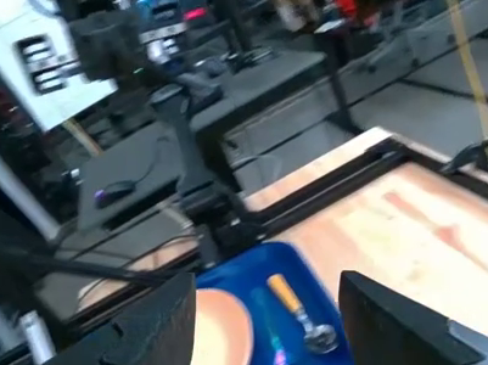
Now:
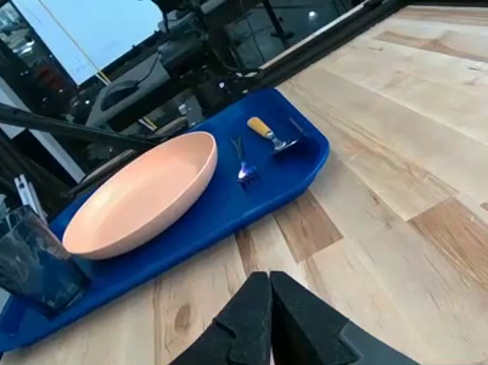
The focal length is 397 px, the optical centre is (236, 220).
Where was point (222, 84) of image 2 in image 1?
[235, 222]
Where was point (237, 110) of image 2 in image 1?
[255, 257]
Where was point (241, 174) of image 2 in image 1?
[279, 361]
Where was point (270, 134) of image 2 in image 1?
[301, 314]
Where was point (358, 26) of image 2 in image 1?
[364, 176]
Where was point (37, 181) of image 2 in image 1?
[44, 318]
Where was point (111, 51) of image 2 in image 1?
[82, 98]
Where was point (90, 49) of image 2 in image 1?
[61, 96]
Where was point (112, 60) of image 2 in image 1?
[84, 107]
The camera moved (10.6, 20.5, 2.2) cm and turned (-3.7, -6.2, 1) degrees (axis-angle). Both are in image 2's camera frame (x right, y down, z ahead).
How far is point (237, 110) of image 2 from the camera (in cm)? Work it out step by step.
Match in image 1: (255, 257)
Lens distortion: small
With the camera's turn undone = (255, 257) rotated by (3.7, 6.2, -1) degrees = (299, 231)
Shift in y = 231 - 110 = 121 px
Pixels from centre = 231 - 220 = 11 px
Depth = (focal length * move down - pixels from centre * move ahead) / shift = (397 * 20.5 - 11 * 2.2) / 121 = (8138.5 - 24.2) / 121 = 8114.3 / 121 = 67.1 cm
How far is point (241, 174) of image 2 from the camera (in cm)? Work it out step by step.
Match in image 1: (279, 361)
Lens distortion: small
With the camera's turn undone = (279, 361) rotated by (3.7, 6.2, -1) degrees = (324, 334)
Shift in y = 334 - 174 = 160 px
Pixels from centre = 334 - 220 = 114 px
Depth = (focal length * move down - pixels from centre * move ahead) / shift = (397 * 20.5 - 114 * 2.2) / 160 = (8138.5 - 250.8) / 160 = 7887.7 / 160 = 49.3 cm
